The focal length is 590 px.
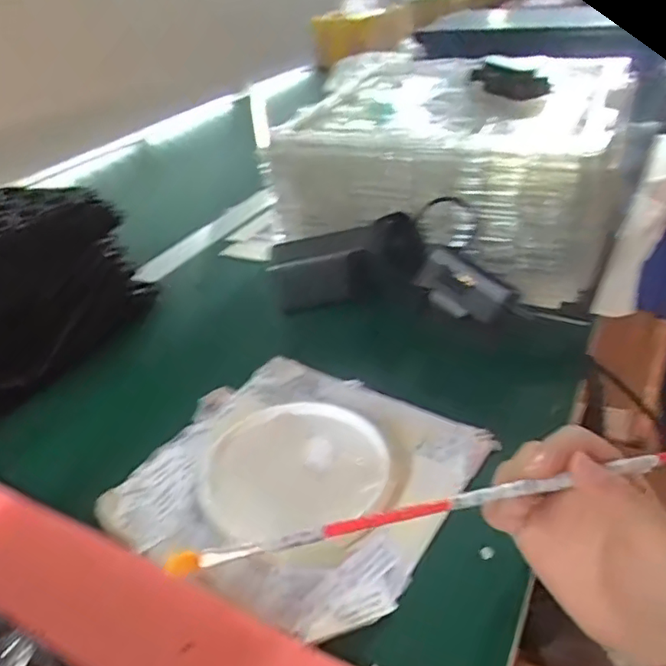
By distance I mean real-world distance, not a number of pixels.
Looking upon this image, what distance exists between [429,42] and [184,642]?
145.8 centimetres

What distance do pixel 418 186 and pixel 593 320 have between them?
20.3 centimetres

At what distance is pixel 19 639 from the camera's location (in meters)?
0.20

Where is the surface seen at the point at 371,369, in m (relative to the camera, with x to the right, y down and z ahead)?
(0.039, 0.036, 0.589)

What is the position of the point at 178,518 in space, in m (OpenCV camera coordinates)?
(-0.099, 0.119, 0.376)

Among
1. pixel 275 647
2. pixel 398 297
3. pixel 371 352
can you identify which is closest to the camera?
pixel 275 647

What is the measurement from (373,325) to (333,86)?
40.41 inches

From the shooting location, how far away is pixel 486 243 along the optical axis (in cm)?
56.2

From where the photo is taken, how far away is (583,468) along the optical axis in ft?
0.89

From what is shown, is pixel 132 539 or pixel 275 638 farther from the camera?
pixel 132 539

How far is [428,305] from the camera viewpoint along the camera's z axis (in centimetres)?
51.0

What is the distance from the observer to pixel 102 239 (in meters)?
0.59

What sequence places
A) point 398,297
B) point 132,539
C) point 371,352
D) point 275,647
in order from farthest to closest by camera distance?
point 371,352 → point 398,297 → point 132,539 → point 275,647

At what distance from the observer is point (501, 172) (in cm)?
51.5

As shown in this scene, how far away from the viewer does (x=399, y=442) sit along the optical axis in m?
0.41

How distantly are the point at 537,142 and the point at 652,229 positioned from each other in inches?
6.79

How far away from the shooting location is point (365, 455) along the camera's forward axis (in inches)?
15.77

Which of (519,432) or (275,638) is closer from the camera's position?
(275,638)

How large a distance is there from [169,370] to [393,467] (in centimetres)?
32.2

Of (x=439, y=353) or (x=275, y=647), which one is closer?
(x=275, y=647)

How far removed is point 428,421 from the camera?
1.397ft

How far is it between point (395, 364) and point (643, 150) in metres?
0.56

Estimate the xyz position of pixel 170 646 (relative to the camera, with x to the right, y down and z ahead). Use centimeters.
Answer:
(-8.1, 15.7, 29.4)
